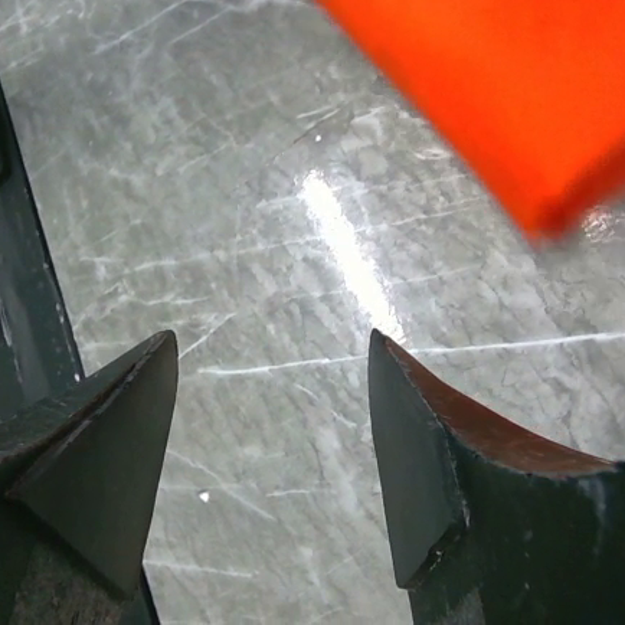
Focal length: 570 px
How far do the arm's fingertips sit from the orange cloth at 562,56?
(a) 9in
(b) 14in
(a)
